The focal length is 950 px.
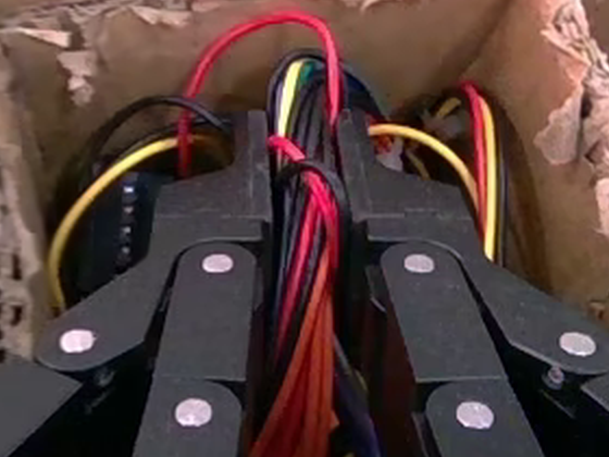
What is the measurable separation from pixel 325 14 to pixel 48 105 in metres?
0.05

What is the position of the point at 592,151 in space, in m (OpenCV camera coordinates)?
(0.046, -0.013, 0.153)

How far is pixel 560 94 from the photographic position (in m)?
0.16

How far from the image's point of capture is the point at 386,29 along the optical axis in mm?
172

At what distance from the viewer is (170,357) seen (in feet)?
0.34

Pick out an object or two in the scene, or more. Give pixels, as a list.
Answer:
- power supply (120, 227)

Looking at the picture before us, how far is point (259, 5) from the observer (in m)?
0.16

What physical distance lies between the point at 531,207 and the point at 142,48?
0.07 meters

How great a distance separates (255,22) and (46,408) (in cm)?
8.7

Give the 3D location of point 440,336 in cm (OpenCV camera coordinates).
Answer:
(1.5, 1.2, 10.8)

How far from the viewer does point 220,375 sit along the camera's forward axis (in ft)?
0.33

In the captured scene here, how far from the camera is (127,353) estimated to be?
10.6 centimetres

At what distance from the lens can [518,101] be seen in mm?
169

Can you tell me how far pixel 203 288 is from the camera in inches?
4.58
